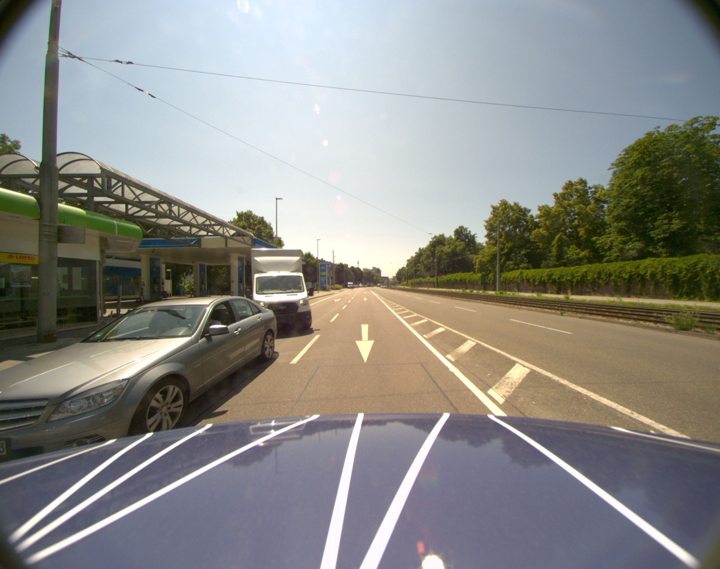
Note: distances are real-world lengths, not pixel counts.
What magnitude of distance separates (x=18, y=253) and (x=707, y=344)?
19.0 m

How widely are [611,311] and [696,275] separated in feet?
26.9

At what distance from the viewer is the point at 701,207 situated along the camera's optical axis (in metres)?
18.5

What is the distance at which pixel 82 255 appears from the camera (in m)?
8.77

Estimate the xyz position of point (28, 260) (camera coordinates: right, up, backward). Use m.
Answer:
(-9.76, 0.79, -7.41)

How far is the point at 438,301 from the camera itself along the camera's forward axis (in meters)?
22.5

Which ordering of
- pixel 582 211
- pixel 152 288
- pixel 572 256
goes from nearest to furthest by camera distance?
pixel 152 288
pixel 572 256
pixel 582 211

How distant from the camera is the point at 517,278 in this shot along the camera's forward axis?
1349 inches

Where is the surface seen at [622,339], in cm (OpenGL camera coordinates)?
(743, -149, -720)

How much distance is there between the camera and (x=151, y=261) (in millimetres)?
25690

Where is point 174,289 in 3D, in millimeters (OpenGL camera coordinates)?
(-31793, -348, -43026)

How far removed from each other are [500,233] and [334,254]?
4094cm

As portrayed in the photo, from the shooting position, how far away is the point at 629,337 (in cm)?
759

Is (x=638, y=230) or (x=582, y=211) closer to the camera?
(x=638, y=230)

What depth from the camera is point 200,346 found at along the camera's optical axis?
3324 millimetres

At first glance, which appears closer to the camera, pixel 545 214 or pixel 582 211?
pixel 582 211

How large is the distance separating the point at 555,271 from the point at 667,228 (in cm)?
858

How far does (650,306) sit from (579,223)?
79.7ft

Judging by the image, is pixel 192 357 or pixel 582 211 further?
pixel 582 211

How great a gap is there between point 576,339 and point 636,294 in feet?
64.8

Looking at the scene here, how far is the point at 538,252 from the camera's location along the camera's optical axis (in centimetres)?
3704

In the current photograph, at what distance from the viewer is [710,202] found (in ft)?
61.0

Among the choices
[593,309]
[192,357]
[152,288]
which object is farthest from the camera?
[152,288]
